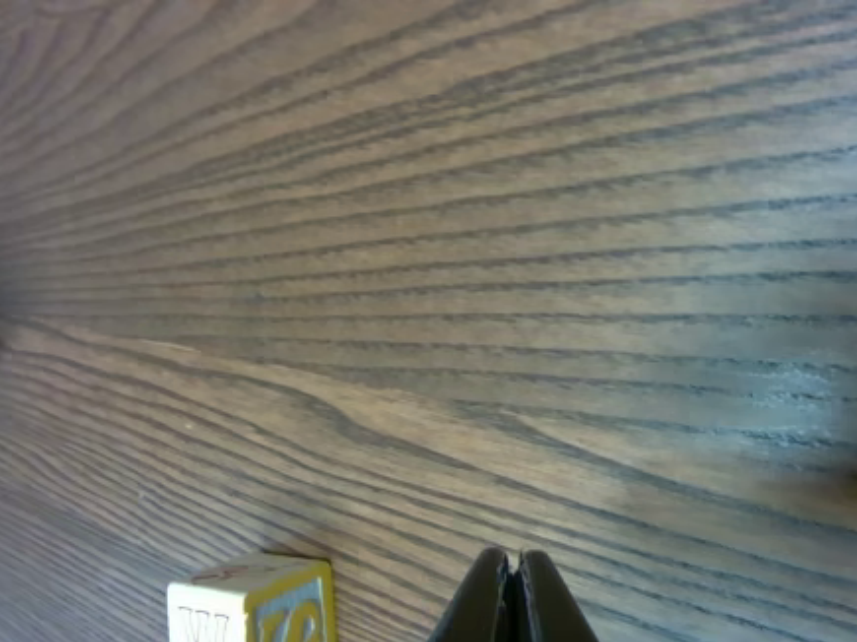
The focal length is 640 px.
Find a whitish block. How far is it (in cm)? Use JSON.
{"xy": [251, 607], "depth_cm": 15.5}
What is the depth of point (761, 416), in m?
0.123
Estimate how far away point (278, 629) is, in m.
0.162
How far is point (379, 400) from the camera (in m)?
0.170
